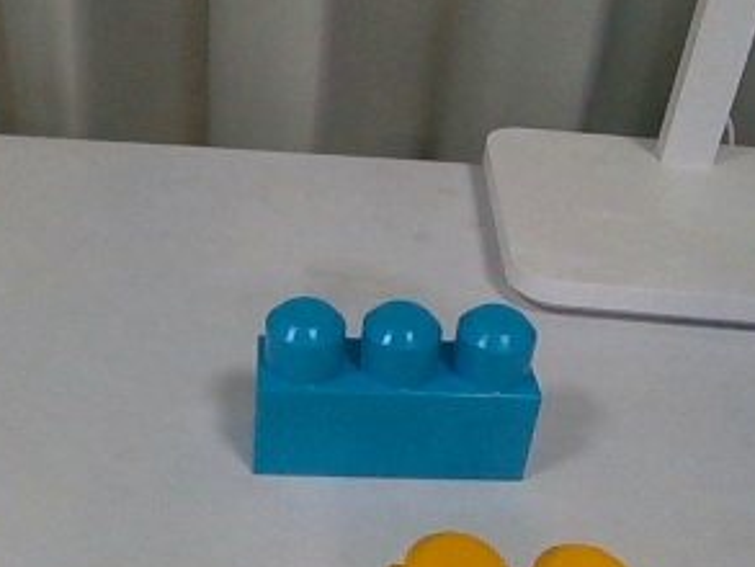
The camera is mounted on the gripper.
how long the blue three-stud brick in real life
No need to be exact.
~4 inches

Please tell me the depth of the blue three-stud brick as seen from the camera. No need to be exact.
~13 inches

